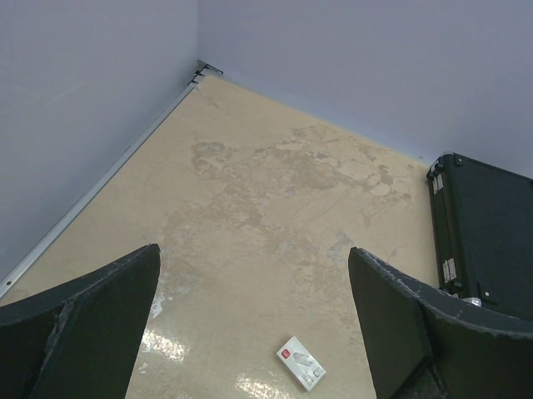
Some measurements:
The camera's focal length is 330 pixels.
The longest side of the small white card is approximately 2 in.
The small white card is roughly 1 in across.
